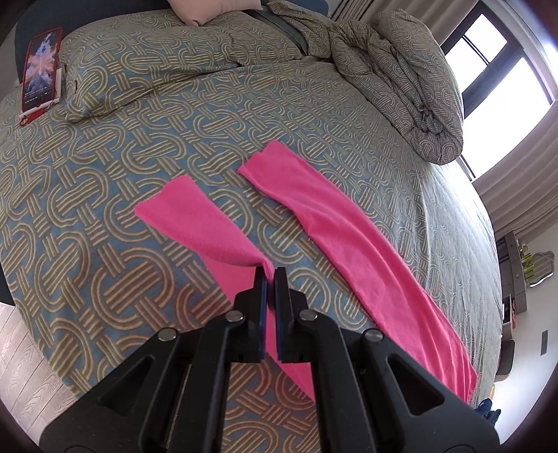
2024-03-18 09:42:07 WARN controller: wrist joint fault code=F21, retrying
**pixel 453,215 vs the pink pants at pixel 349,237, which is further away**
pixel 453,215

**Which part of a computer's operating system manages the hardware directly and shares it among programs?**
The kernel

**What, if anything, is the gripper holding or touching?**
The gripper's closed jaws are over the pink garment, but it isn't clear whether they are gripping it.

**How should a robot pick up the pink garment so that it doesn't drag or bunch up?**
Grip one end and lift slowly

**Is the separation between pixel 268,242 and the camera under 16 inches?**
yes

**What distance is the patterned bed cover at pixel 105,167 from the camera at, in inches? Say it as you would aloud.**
eight inches

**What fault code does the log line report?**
F21

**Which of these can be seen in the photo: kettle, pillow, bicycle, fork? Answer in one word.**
Pillow

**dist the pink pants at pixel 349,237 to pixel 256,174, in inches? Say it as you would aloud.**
six inches

